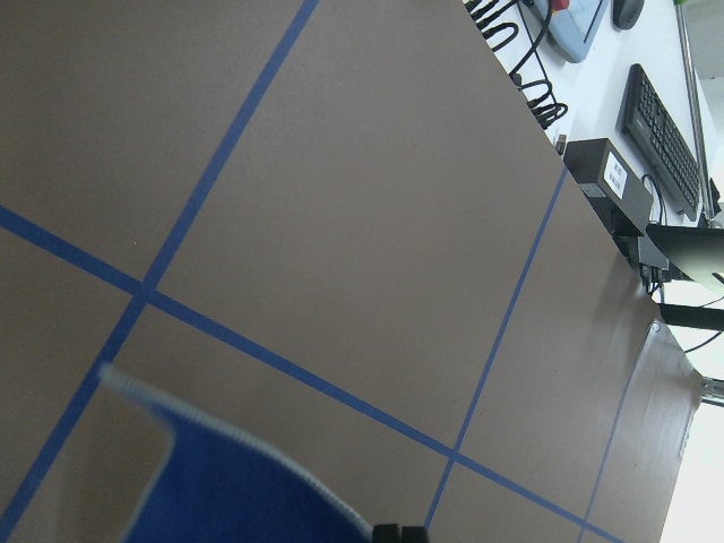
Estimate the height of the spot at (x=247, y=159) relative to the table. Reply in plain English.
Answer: It's 0.0 cm up.
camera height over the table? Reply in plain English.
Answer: The camera is at 35.3 cm.
